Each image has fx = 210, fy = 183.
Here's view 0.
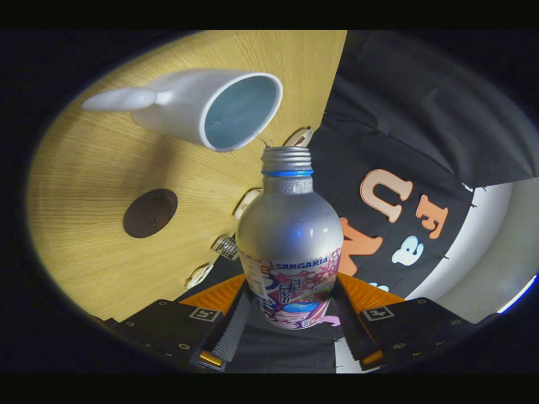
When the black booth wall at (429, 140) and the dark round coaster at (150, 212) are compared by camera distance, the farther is the black booth wall.
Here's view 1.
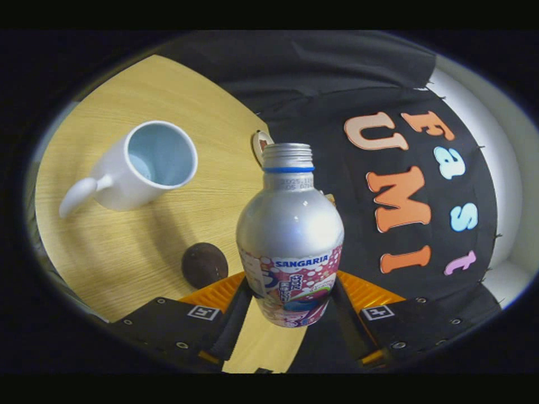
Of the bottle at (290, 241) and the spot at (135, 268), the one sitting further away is the spot at (135, 268).
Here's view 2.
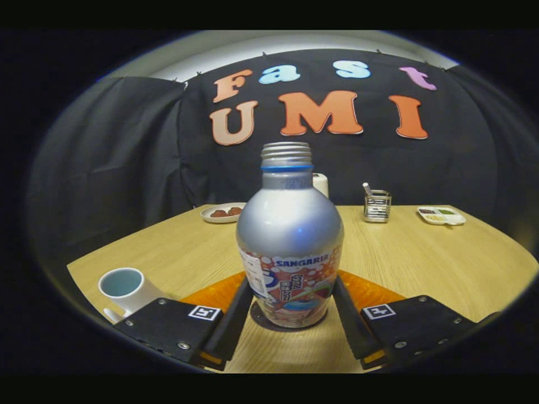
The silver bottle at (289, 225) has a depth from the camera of 85mm.
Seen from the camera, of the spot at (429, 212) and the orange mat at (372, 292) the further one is the spot at (429, 212).
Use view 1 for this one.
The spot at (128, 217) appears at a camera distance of 187mm.
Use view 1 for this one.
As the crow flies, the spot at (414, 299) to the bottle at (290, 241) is 80mm.
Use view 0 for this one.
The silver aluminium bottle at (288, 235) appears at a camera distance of 85mm.
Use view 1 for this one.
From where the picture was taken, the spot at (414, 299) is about 64mm away.
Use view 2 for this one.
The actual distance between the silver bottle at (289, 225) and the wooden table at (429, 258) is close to 302mm.
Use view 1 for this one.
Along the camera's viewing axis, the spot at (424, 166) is 730mm out.
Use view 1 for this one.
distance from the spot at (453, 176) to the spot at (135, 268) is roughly 1223mm
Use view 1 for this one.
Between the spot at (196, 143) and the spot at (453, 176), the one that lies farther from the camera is the spot at (453, 176).
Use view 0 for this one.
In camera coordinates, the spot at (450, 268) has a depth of 932mm.
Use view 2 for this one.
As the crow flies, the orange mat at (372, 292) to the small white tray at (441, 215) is 508mm.
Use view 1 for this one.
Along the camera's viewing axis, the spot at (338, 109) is 948mm out.
